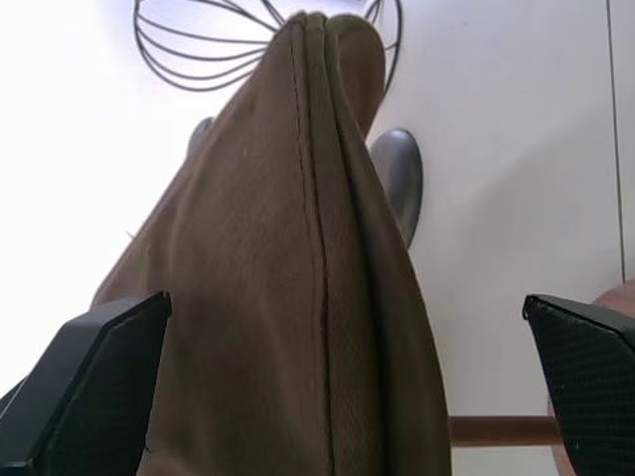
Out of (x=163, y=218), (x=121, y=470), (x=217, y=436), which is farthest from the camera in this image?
(x=163, y=218)

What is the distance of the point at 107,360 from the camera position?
70 mm

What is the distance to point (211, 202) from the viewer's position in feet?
0.373

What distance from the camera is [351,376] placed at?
78mm

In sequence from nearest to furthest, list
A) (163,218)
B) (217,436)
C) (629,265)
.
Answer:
(217,436) → (163,218) → (629,265)

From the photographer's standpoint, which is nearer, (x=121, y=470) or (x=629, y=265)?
(x=121, y=470)

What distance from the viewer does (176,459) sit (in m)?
0.102

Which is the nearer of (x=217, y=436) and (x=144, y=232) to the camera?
(x=217, y=436)

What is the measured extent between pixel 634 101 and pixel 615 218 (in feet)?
0.201

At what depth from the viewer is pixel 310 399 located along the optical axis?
0.078m

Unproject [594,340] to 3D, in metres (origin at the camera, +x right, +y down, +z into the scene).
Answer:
(0.043, 0.016, 0.080)

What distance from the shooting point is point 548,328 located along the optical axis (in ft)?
0.298

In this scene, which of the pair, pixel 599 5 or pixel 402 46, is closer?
pixel 599 5

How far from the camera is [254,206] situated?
101 millimetres

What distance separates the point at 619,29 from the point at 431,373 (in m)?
0.290

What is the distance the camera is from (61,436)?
5.8cm

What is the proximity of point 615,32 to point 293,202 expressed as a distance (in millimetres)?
283

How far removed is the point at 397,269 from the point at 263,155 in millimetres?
35

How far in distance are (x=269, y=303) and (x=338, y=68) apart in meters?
0.048

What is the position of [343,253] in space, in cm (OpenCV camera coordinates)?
(0.4, 0.3, 8.5)

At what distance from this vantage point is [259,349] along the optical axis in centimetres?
9.2

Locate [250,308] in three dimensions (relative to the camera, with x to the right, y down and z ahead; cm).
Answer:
(-1.2, 1.3, 9.6)

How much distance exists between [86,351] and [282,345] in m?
0.032
